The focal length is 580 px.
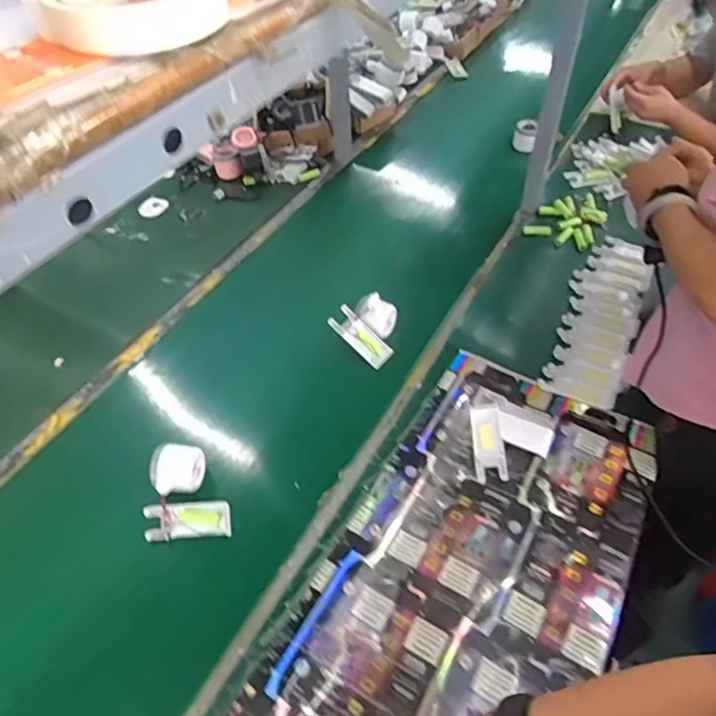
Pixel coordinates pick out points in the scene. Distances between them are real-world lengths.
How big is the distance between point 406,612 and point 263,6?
59.7cm

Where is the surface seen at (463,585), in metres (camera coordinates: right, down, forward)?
(0.120, 0.259, 0.666)

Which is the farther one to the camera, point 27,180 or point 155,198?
point 155,198

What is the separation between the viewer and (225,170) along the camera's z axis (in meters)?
1.203

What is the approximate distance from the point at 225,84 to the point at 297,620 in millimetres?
553

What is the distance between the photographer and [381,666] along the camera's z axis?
0.621 m

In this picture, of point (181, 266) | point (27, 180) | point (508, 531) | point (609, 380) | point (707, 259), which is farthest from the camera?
point (181, 266)

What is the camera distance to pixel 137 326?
99.3 centimetres

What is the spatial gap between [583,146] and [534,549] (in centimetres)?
87.2

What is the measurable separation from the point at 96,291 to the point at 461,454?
70.0 centimetres

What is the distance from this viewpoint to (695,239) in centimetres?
66.7

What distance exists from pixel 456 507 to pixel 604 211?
666 mm

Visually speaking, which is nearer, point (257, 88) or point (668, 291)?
point (257, 88)

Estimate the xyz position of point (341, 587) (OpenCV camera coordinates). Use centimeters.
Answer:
(-1.9, 26.2, 67.2)

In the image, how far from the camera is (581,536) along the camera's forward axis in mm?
699

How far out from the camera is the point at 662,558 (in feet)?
2.809

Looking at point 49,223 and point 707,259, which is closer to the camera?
point 49,223

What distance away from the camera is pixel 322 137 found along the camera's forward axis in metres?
1.226

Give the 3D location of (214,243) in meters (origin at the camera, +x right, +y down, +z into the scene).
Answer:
(-0.275, -0.219, 1.096)

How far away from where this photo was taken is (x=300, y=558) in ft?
2.308

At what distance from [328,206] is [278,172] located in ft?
0.427

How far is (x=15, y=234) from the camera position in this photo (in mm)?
245

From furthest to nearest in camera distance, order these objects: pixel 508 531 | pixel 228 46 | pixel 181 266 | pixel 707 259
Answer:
1. pixel 181 266
2. pixel 508 531
3. pixel 707 259
4. pixel 228 46
